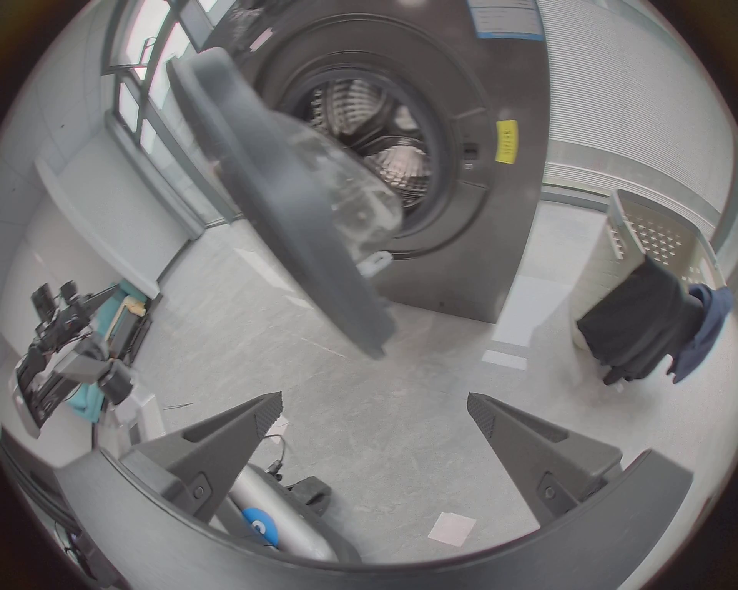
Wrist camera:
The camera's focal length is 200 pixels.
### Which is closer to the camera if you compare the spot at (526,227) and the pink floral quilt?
Not visible.

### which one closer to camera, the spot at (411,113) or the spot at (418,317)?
The spot at (411,113).

